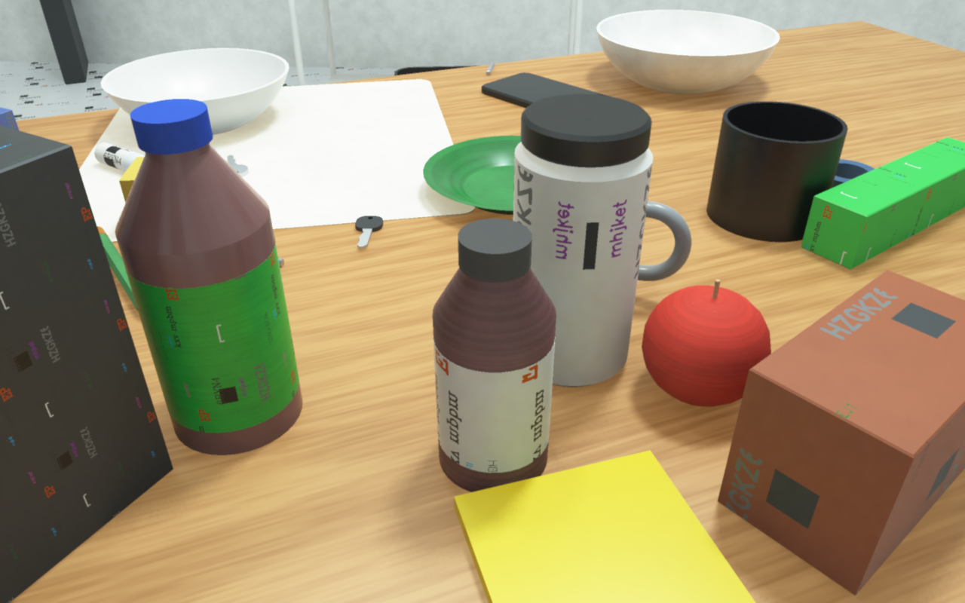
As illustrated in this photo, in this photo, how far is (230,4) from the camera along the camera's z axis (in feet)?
10.320

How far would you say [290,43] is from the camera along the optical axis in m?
3.216

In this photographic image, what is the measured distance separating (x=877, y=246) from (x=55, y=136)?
72.0cm

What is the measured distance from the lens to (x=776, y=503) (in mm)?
323

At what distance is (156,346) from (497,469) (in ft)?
0.539

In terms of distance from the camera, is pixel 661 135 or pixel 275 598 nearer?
pixel 275 598

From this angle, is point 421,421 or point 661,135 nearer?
point 421,421

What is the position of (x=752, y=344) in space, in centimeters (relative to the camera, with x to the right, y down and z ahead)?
(13.1, 2.1, 37.2)

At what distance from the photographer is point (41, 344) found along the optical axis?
11.34 inches

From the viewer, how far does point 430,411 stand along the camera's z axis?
0.403 meters

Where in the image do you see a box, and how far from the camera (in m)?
[853,428], 0.280 m

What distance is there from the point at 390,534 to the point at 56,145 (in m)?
0.204

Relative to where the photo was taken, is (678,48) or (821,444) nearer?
(821,444)

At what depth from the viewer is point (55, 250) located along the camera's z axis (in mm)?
283

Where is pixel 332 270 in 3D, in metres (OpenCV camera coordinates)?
(-0.103, -0.021, 0.523)

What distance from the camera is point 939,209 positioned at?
0.570m

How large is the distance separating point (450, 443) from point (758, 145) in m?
0.319

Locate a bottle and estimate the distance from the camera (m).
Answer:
(493, 360), 0.311 m

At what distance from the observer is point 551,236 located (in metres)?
0.365
